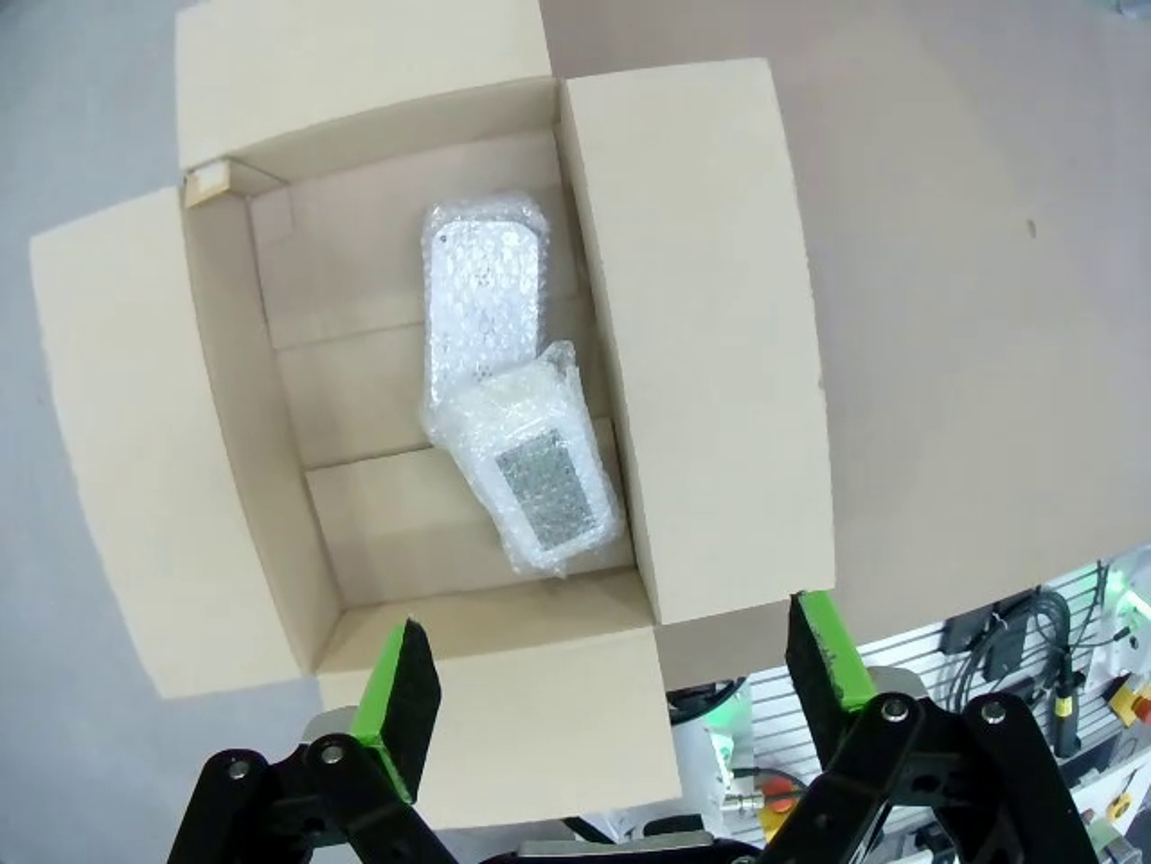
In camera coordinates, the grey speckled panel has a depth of 401 mm.
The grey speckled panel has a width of 40 mm.
